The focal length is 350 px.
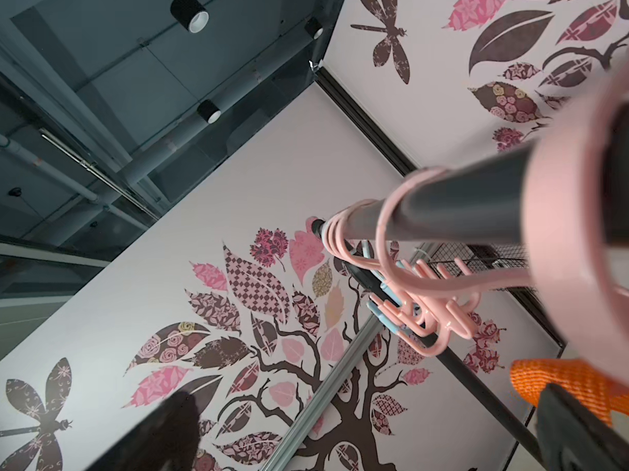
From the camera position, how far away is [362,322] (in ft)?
2.761

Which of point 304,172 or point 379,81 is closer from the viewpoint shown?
point 379,81

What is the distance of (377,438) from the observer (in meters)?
0.821

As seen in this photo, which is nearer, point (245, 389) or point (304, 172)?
point (245, 389)

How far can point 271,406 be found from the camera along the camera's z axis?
2.601 ft

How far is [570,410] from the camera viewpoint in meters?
0.076

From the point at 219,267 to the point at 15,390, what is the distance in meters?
0.379

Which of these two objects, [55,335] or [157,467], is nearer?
[157,467]

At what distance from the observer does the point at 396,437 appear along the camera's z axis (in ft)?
2.717

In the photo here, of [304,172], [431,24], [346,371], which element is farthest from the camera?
[304,172]

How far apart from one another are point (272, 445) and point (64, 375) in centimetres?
40.8

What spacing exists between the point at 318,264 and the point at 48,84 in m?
2.618

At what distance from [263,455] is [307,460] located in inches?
3.77

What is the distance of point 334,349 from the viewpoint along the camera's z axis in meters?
0.826

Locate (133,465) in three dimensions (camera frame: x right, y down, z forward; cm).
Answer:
(-3.5, 4.3, 8.0)

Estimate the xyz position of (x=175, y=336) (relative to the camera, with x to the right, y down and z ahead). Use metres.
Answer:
(-0.273, 0.188, 0.775)

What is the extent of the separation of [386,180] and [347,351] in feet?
1.337

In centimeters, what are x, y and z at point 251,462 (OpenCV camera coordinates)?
(-11.9, 43.1, 77.4)

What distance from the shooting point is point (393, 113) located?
799 millimetres

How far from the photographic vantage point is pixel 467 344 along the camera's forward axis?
876mm

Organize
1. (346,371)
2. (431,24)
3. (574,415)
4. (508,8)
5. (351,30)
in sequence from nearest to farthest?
(574,415), (508,8), (431,24), (351,30), (346,371)

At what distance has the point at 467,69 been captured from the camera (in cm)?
56.7

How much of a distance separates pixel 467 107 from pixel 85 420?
35.46 inches
